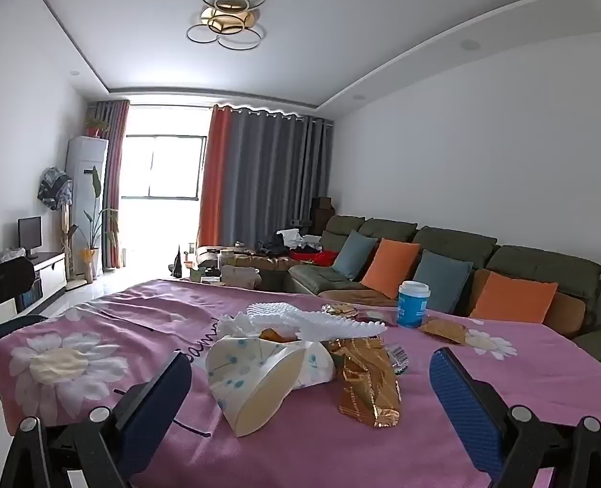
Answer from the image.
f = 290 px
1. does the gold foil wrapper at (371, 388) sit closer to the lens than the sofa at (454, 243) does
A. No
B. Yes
B
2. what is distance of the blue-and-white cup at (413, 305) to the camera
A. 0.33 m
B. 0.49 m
B
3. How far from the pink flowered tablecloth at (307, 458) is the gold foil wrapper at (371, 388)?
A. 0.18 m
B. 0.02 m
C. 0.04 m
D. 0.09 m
D
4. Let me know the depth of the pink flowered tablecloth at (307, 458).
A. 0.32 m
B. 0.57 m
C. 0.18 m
C
